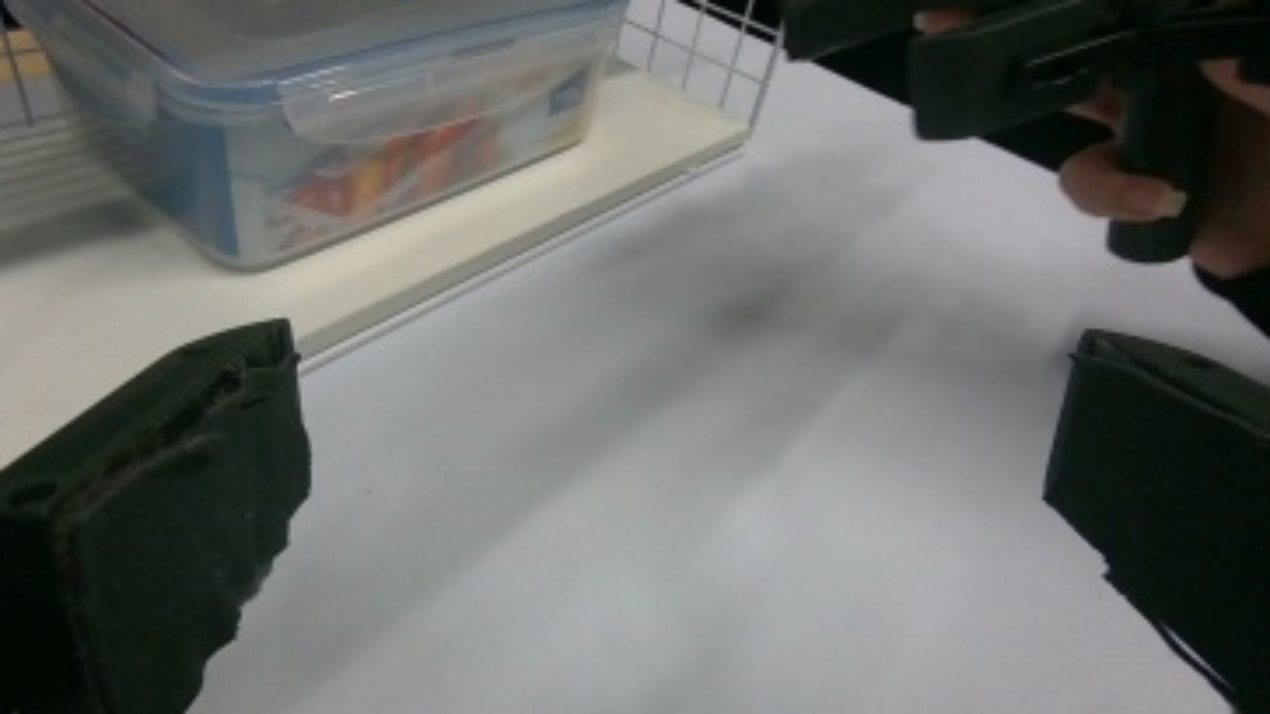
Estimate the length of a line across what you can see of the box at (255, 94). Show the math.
Real size ≈ 19.3 cm
Edges: (69, 106), (599, 72)
Size in pixels = √((599 − 69)² + (106 − 72)²) = 531 px
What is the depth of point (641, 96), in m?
0.412
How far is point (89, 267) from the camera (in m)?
0.233
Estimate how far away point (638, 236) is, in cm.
33.2
